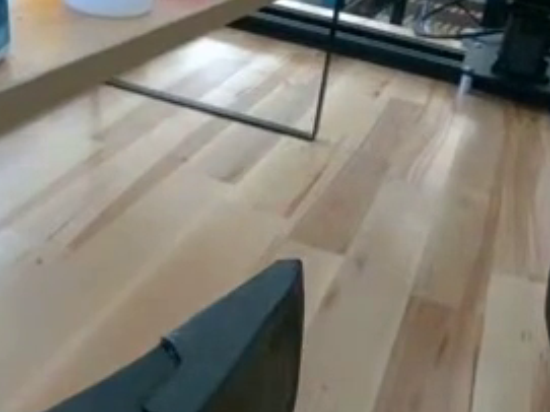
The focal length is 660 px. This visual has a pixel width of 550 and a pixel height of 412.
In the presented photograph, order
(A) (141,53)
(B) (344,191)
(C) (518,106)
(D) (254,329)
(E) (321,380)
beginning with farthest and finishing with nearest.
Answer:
(C) (518,106)
(B) (344,191)
(E) (321,380)
(A) (141,53)
(D) (254,329)

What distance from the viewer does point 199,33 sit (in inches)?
11.24

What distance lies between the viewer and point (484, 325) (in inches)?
13.84

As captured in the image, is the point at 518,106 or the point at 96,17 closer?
the point at 96,17

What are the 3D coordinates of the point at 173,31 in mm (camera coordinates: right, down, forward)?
(-39, -69, 265)

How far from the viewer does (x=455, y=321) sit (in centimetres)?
35.3

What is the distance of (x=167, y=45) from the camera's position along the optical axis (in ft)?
0.860

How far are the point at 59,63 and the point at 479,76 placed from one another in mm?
552

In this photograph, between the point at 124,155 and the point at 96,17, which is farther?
the point at 124,155

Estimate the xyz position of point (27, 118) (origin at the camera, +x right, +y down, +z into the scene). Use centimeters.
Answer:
(-7.0, -2.5, 20.0)

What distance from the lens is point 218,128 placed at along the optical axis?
531 mm

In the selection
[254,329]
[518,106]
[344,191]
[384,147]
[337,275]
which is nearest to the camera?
[254,329]

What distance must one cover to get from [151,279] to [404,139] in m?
0.281

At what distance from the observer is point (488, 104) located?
654 mm

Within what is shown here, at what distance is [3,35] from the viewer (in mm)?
201

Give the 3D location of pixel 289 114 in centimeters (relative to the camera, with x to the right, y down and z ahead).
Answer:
(1.4, -7.9, 57.2)

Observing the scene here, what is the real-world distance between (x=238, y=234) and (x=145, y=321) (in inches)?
3.60

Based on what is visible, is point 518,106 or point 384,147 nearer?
point 384,147

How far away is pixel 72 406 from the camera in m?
0.066

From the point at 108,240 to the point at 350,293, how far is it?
5.46 inches

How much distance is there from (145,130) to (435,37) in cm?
43.1

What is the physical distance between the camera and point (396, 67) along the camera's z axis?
0.723m

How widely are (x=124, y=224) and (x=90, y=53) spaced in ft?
0.636
